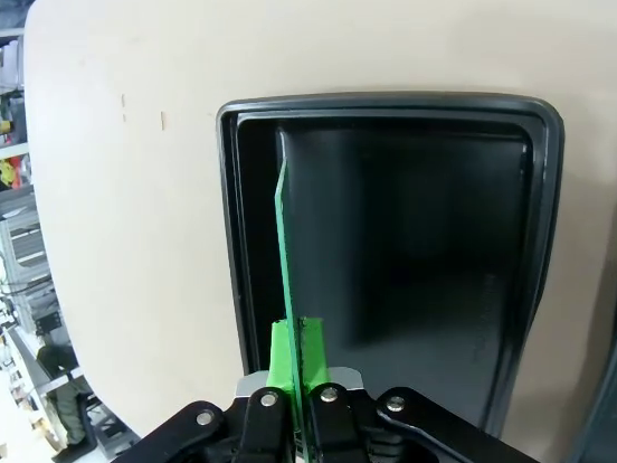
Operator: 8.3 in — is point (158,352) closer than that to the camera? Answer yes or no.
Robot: No
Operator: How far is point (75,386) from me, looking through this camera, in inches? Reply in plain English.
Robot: Its depth is about 83.4 in.
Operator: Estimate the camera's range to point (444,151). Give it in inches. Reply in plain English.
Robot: Maybe 5.8 in.
